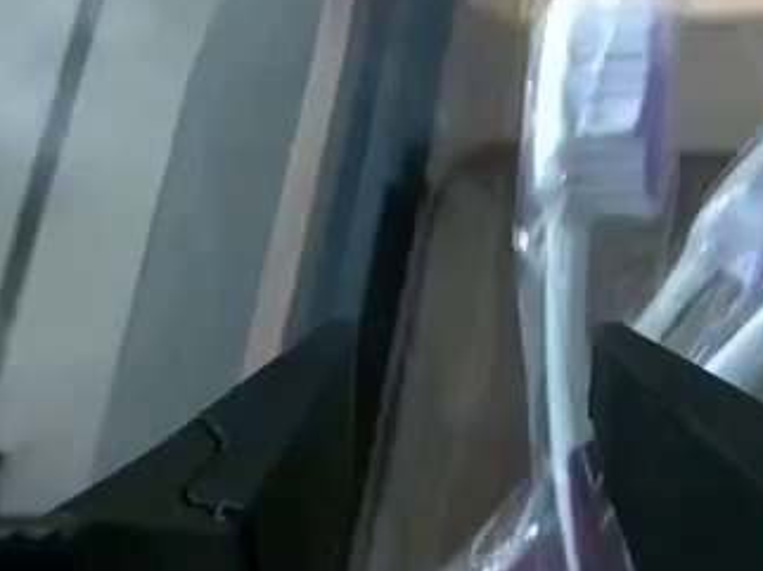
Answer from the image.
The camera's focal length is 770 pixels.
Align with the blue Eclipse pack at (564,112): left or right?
No blue Eclipse pack in view, so I can't say.
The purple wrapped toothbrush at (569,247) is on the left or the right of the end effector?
right
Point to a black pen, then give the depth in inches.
I can't tell, because I don't see any black pen.
